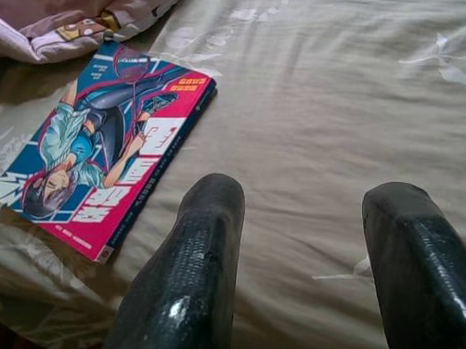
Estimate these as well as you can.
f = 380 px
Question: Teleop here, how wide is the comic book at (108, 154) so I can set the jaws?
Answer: Best guess: 20.2 centimetres.

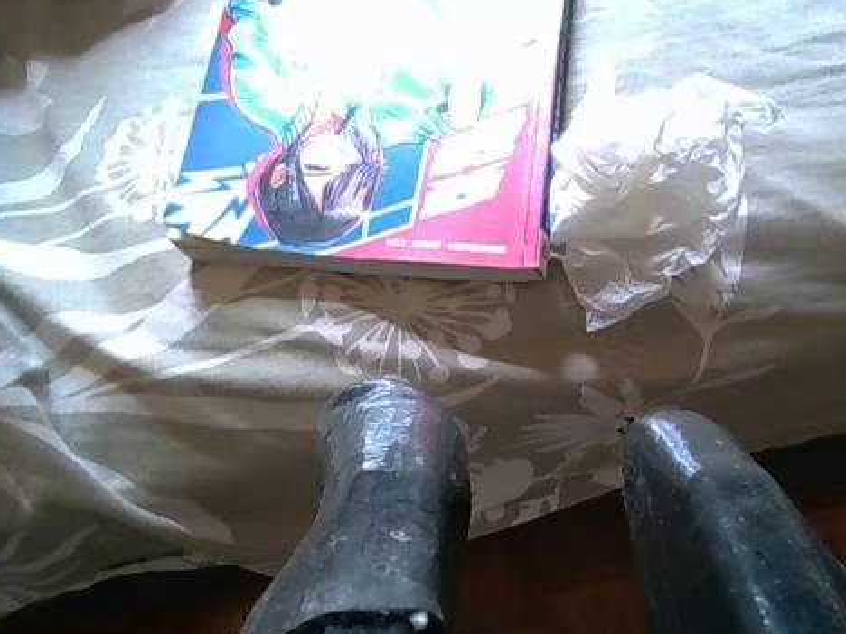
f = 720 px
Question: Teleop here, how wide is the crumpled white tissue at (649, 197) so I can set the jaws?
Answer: Best guess: 7.4 centimetres.

